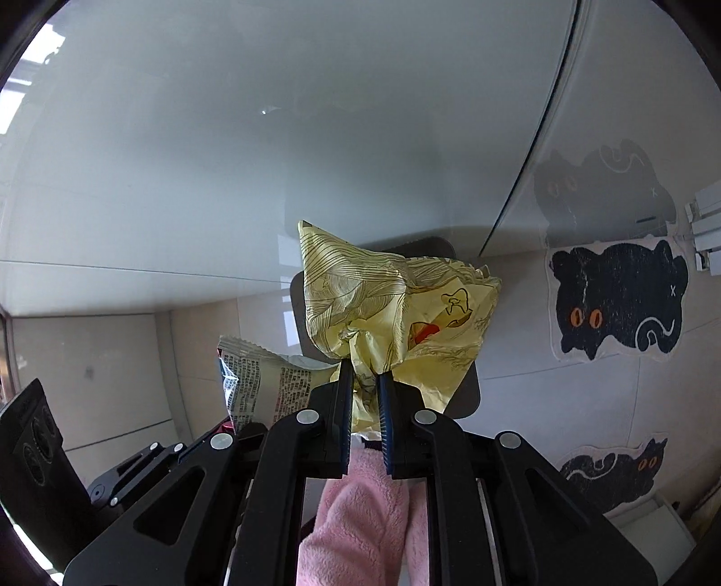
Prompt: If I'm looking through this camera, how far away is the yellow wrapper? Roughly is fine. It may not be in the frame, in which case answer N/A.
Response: 11 cm

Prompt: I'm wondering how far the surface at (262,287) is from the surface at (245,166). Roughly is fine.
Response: 52 cm

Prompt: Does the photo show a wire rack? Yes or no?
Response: no

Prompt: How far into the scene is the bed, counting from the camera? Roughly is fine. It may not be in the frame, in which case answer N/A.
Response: N/A

